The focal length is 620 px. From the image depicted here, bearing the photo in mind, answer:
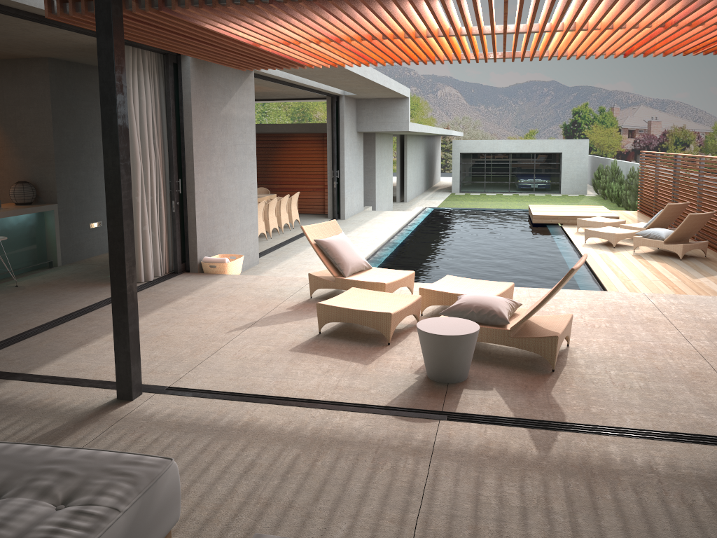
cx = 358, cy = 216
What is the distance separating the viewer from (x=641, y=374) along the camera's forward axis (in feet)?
15.5

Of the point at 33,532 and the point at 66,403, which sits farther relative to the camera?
the point at 66,403

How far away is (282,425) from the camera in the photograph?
3.87m

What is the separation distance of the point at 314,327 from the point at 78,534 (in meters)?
3.85

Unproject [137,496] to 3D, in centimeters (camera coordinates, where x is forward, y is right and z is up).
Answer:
(241, -86, -109)

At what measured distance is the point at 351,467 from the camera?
133 inches

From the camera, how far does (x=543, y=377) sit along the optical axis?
184 inches

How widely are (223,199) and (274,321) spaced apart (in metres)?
3.53

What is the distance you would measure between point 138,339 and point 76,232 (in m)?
5.68

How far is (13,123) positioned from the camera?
29.1ft

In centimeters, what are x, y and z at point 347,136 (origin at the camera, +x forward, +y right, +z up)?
(1659, -29, 215)

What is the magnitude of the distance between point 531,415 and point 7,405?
3515 millimetres

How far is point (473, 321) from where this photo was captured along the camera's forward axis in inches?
188

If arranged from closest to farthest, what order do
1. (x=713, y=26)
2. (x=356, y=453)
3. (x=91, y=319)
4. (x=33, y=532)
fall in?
1. (x=33, y=532)
2. (x=356, y=453)
3. (x=713, y=26)
4. (x=91, y=319)

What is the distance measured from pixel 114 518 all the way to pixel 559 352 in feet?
12.9

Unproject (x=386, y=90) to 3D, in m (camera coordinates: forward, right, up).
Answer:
(14.57, 0.65, 2.99)

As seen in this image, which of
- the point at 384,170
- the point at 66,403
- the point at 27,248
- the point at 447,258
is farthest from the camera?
the point at 384,170

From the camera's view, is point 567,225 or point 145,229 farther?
point 567,225

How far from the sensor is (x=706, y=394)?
171 inches

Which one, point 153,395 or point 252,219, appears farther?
point 252,219

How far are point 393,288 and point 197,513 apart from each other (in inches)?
156

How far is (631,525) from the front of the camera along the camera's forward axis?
2.85m

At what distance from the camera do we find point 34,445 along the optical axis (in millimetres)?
2840
